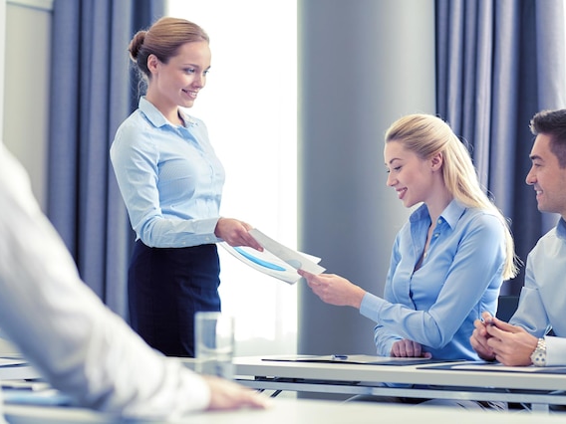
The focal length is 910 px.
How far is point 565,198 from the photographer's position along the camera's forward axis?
2651mm

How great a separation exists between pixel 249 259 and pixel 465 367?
84cm

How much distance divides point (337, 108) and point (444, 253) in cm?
125

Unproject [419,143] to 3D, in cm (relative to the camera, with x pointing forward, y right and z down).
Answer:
(292, 43, -22)

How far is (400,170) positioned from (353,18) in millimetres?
1105

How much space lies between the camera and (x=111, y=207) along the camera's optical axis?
4.91 m

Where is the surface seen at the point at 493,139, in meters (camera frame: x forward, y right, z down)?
(3.98, 0.92, -0.31)

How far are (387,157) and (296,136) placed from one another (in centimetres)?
131

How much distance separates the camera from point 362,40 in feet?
12.5

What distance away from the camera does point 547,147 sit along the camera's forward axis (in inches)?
107

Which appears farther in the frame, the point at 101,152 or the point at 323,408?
the point at 101,152

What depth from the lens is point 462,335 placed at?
2.73 metres

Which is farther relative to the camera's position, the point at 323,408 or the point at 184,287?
the point at 184,287

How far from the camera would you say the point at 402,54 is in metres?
3.83

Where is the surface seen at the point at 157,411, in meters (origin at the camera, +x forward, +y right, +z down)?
(0.97, -0.13, 0.21)

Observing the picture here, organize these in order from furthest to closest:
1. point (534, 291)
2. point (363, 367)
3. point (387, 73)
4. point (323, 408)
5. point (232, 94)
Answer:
point (232, 94)
point (387, 73)
point (534, 291)
point (363, 367)
point (323, 408)

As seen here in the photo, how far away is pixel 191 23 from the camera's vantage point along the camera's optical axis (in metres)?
2.99

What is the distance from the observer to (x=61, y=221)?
16.6 ft

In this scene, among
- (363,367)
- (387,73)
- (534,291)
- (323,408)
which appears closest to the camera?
(323,408)

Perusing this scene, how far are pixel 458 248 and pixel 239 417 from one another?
68.0 inches

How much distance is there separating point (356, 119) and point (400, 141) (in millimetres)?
853

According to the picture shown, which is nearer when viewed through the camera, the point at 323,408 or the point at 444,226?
the point at 323,408

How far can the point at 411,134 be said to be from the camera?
293 centimetres
